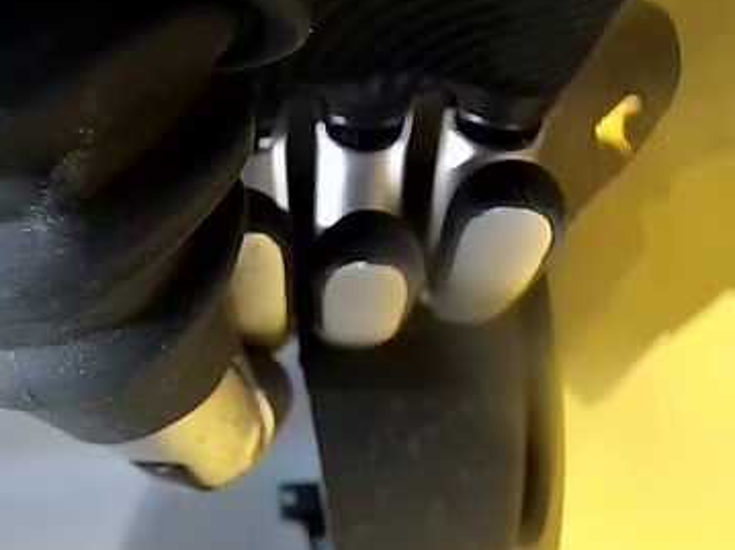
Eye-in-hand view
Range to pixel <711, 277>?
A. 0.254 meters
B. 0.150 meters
B

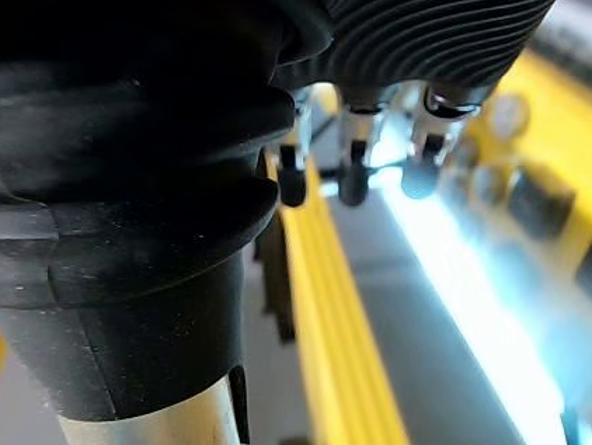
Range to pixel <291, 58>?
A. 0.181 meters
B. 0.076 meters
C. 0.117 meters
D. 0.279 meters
B

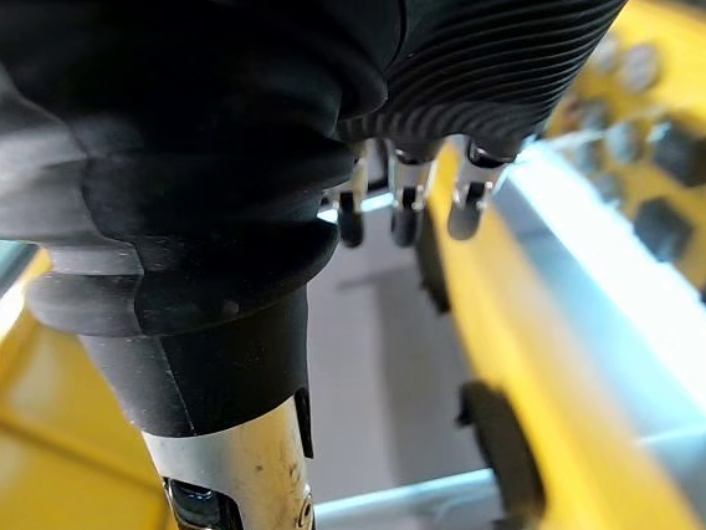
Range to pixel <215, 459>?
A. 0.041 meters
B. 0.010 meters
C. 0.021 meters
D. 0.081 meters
D

